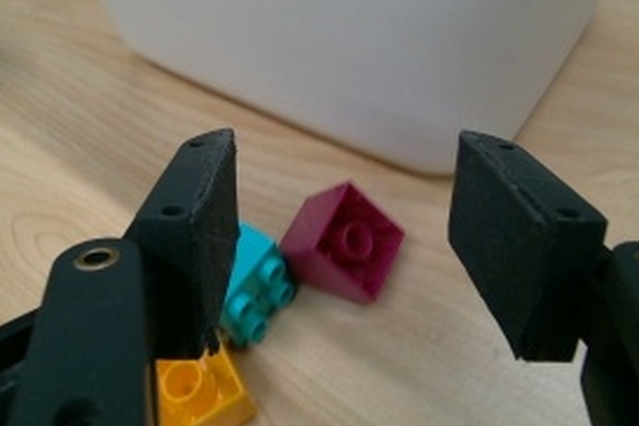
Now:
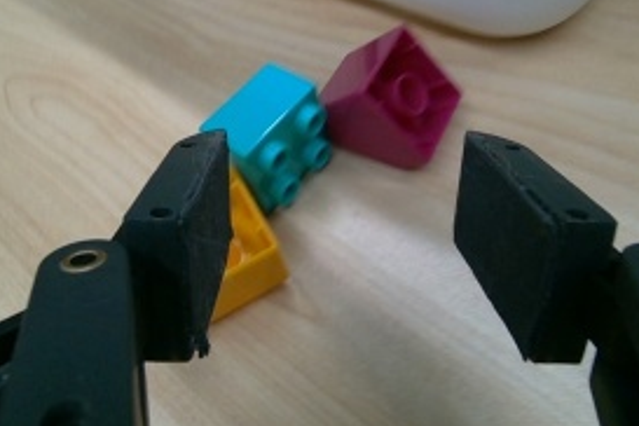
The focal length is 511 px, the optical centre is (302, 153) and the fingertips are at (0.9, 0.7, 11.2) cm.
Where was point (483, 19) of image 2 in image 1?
[419, 164]
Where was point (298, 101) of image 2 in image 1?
[261, 256]
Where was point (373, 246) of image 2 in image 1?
[332, 377]
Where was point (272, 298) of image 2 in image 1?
out of view
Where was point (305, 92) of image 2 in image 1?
[266, 247]
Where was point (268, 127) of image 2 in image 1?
[237, 279]
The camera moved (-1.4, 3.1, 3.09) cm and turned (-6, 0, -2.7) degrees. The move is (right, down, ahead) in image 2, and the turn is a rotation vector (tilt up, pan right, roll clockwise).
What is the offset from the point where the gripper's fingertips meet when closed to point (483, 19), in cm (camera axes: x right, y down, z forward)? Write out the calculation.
In image 1: (419, 164)
Lens distortion: small
Without the rotation = (419, 164) rotated by (6, 0, 2.7) degrees = (420, 116)
Parallax in y = 116 - 19 = 97 px
Pixels from centre = 116 - 153 = -37 px
Depth = (focal length × move down - pixels from centre × move ahead) / parallax = (511 × 3.1 - (-37) × 3.09) / 97 = (1584.1 - (-114.33)) / 97 = 1698.43 / 97 = 17.5 cm
Right of the camera = (x - centre x) × depth / focal length = (483 - 302) × 17.5 / 511 = 6.2 cm
Down from the camera = (y - centre y) × depth / focal length = (19 - 153) × 17.5 / 511 = -4.6 cm
Offset = (right, down, depth) - fingertips = (6.2, -4.6, 17.5) - (0.9, 0.7, 11.2) = (5.3, -5.3, 6.3) cm
Would closing now pinch that exact spot? no
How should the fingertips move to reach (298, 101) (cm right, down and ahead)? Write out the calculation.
In image 1: (261, 256)
Lens distortion: small
Without the rotation = (261, 256) rotated by (6, 0, 2.7) degrees = (258, 199)
Parallax in y = 199 - 101 = 98 px
Pixels from centre = 199 - 153 = 46 px
Depth = (focal length × move down - pixels from centre × move ahead) / parallax = (511 × 3.1 - 46 × 3.09) / 98 = (1584.1 - 142.14) / 98 = 1441.96 / 98 = 14.7 cm
Right of the camera = (x - centre x) × depth / focal length = (298 - 302) × 14.7 / 511 = -0.1 cm
Down from the camera = (y - centre y) × depth / focal length = (101 - 153) × 14.7 / 511 = -1.5 cm
Offset = (right, down, depth) - fingertips = (-0.1, -1.5, 14.7) - (0.9, 0.7, 11.2) = (-1.0, -2.2, 3.5) cm
Would closing now pinch that exact spot? no
